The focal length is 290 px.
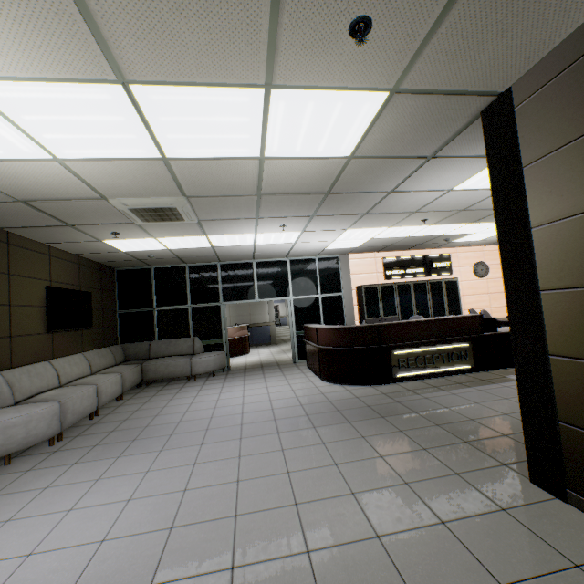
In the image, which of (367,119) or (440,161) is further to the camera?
(440,161)

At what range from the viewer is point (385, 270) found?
379 inches

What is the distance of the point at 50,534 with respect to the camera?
2.36 meters

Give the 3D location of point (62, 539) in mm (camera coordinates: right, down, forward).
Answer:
(-1794, 1937, 2283)

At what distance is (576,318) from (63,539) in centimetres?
418

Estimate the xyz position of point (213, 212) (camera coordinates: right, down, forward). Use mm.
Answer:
(-1257, -1271, 4648)

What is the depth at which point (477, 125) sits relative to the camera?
290cm

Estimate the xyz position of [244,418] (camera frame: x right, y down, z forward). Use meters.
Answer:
(-0.76, 1.99, 4.61)

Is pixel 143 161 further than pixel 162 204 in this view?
No

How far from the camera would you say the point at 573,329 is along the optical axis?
2082 mm

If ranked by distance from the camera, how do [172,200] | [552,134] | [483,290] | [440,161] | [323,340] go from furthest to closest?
[483,290] → [323,340] → [172,200] → [440,161] → [552,134]

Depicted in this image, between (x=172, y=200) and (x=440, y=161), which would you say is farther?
(x=172, y=200)

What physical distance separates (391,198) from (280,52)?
130 inches

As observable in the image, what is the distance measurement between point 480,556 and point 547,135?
291 cm

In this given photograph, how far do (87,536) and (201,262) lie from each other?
23.3ft

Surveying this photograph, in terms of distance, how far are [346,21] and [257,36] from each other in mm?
531

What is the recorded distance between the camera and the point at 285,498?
100 inches

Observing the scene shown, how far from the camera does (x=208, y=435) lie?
4.05 m

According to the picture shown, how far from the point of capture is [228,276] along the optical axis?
8953 mm

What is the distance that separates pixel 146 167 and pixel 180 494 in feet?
10.8

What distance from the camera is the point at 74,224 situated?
4.71 metres

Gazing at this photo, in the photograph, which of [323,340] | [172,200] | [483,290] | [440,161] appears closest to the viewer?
[440,161]

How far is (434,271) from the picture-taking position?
989 cm
